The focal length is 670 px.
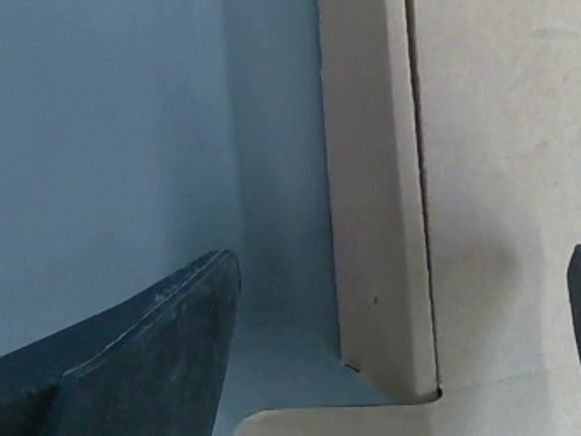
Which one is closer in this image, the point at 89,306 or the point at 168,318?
the point at 168,318

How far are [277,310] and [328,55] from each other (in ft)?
0.256

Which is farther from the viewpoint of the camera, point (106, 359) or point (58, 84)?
point (58, 84)

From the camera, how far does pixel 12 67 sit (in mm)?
188

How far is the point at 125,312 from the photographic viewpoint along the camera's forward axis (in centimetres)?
11.2

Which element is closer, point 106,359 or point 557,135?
point 106,359

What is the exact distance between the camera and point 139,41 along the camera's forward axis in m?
0.196

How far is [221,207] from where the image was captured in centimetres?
20.2

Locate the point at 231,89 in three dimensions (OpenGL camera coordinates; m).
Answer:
(-0.017, 0.038, -0.202)

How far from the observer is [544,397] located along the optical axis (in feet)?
0.522

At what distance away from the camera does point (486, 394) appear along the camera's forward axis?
155mm

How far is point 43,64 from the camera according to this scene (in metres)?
0.190

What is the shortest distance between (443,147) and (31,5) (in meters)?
0.118

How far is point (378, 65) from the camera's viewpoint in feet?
0.512

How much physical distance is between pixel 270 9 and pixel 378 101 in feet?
0.212

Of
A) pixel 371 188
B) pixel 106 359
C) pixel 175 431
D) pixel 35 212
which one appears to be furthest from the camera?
pixel 35 212

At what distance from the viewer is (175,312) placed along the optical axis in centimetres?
11.5

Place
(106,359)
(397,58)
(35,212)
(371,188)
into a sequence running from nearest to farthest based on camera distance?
1. (106,359)
2. (397,58)
3. (371,188)
4. (35,212)

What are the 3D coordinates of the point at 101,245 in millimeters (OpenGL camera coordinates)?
(-51, -7, -194)

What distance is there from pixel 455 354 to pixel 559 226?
0.042m

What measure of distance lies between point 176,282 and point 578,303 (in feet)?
0.267

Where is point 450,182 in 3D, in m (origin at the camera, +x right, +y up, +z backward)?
(0.037, 0.008, -0.152)

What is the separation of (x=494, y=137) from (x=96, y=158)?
10.9cm
